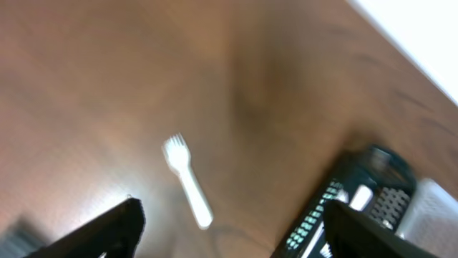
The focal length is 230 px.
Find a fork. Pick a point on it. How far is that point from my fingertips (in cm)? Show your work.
Where the fingertips would meet: at (228, 211), depth ≈ 9.5 cm
Fork: at (177, 153), depth ≈ 39.8 cm
Ahead = object depth − fingertip depth = 39.8 − 9.5 = 30.3 cm
Right of the fingertips ≈ -9.1 cm
Down from the fingertips ≈ 0.8 cm
Straight-line distance = √(ahead² + right² + down²) = √(30.3² + (-9.1)² + 0.8²) = 31.6 cm
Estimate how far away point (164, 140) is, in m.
0.396
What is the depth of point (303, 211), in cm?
43.3
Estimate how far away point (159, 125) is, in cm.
39.7
